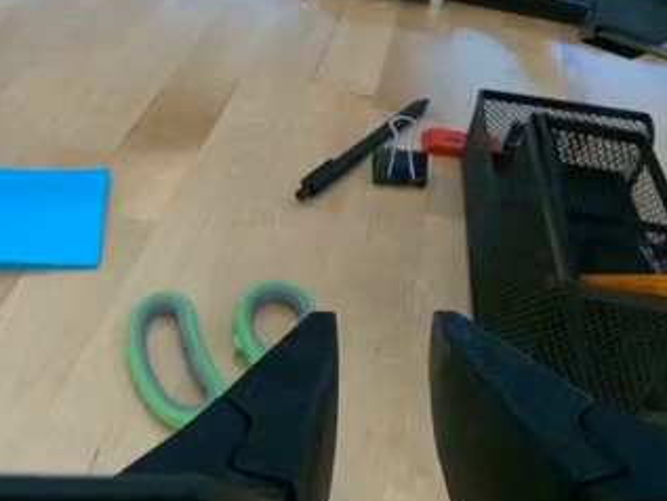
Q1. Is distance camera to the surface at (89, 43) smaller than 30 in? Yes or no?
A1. Yes

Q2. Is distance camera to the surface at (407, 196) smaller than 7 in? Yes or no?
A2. No

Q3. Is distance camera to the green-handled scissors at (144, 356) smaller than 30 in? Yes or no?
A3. Yes

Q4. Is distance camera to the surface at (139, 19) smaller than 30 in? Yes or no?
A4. Yes

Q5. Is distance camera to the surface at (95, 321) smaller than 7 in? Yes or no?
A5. No

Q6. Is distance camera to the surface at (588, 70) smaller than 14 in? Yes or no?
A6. No

